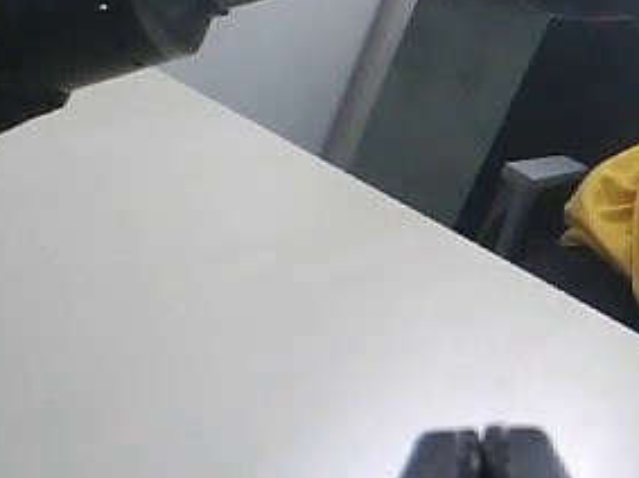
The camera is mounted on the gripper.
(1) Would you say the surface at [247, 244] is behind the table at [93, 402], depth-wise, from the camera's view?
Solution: Yes.
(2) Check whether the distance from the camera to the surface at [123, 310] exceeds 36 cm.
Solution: Yes.
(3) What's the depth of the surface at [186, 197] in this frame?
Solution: 86.3 cm.
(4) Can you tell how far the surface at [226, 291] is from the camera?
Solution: 73.8 cm.
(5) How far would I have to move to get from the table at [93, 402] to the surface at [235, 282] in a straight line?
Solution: 19.3 cm.
